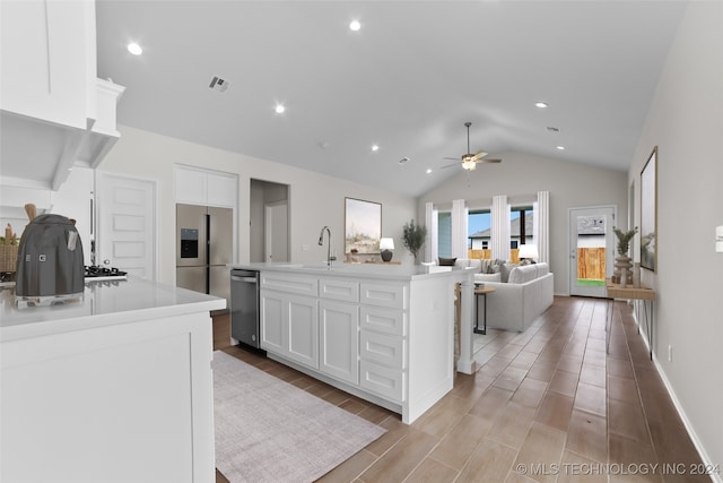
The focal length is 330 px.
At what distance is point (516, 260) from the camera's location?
8.38m

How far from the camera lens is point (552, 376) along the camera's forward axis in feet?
9.23

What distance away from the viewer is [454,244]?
9.09m

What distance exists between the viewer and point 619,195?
7.02m

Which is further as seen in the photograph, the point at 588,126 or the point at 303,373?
the point at 588,126

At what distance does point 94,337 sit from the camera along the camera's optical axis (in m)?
0.83

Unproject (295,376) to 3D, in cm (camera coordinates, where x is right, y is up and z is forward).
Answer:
(-57, -117, 283)

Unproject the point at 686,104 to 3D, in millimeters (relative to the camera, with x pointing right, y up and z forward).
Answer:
(2103, 885, 2113)

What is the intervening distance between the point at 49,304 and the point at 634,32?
3.72 m

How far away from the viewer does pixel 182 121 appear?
14.1ft

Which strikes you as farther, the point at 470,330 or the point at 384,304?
the point at 470,330

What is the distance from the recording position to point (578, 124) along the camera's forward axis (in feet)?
15.6

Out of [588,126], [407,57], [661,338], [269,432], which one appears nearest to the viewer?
[269,432]

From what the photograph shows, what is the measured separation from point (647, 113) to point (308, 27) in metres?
3.88

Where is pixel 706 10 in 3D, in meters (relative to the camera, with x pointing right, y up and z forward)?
(1.84, 1.23, 1.74)

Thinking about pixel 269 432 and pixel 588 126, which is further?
pixel 588 126

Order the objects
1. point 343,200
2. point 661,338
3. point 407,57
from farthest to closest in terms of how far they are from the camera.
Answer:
point 343,200 > point 407,57 > point 661,338

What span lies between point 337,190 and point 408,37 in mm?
3970

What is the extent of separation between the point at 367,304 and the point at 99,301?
151cm

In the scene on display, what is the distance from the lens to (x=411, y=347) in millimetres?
2068

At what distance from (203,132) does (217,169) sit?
0.60 metres

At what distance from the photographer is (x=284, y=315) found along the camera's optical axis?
115 inches

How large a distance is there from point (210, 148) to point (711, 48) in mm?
5263
